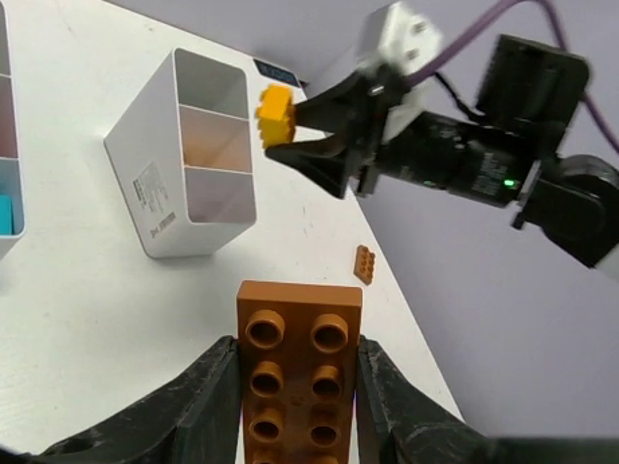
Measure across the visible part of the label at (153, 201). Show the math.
Physical span ≈ 6.0 cm
Opposite edges: (143, 172), (164, 229)
Span in pixels = √((164 − 143)² + (229 − 172)²) = 61 px
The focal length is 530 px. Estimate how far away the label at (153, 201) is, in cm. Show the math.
Distance = focal length × physical span ÷ span in pixels = 530 × 6.0 ÷ 61 = 52.1 cm
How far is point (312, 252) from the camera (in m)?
0.731
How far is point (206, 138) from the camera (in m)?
0.533
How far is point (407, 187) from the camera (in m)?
0.914
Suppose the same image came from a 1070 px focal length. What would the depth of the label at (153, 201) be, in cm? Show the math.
Distance = focal length × physical span ÷ span in pixels = 1070 × 6.0 ÷ 61 = 105.2 cm
